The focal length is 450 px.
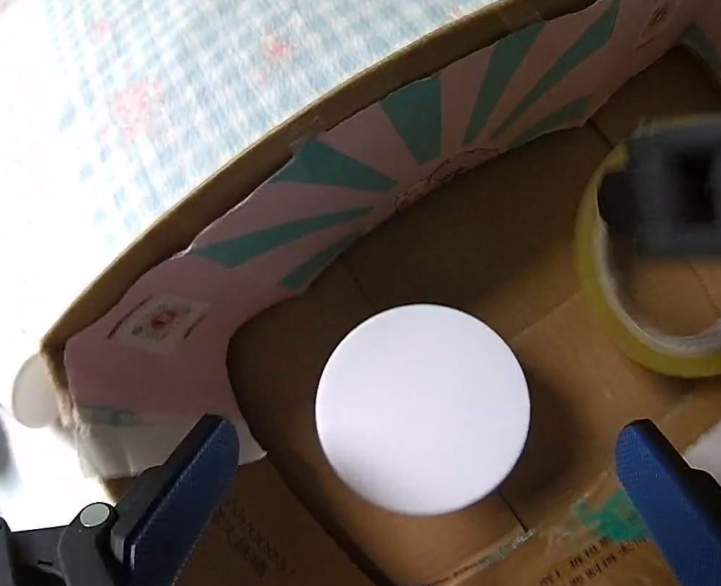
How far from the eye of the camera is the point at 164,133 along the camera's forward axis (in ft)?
0.746

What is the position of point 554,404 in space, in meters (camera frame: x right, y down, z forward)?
(0.083, 0.049, 0.178)

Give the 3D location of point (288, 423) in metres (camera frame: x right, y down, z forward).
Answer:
(-0.034, 0.058, 0.195)

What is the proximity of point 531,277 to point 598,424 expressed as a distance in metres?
0.074

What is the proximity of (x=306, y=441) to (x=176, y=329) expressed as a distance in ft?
0.251

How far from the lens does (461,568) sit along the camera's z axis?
17.7 centimetres

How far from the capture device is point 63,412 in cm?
11.6

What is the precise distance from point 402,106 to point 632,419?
16.4 cm

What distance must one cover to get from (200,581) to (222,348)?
105mm

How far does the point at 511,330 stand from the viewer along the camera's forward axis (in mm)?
183

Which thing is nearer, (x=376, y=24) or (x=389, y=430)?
(x=389, y=430)

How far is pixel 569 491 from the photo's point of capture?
17.2 cm

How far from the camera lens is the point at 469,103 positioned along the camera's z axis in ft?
0.431

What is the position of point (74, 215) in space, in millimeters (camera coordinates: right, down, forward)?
(-180, -47, 237)

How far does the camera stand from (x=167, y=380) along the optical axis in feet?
0.527

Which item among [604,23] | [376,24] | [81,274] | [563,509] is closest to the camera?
[604,23]

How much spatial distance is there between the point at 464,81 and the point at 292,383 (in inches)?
5.56

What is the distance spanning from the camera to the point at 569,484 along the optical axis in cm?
17.3

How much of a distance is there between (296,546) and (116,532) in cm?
11.0

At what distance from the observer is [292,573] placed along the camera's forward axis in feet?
0.487

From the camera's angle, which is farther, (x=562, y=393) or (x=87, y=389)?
(x=562, y=393)

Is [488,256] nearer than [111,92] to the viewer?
Yes

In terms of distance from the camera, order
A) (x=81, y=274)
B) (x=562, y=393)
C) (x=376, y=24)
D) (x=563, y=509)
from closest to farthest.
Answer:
(x=563, y=509) < (x=562, y=393) < (x=376, y=24) < (x=81, y=274)
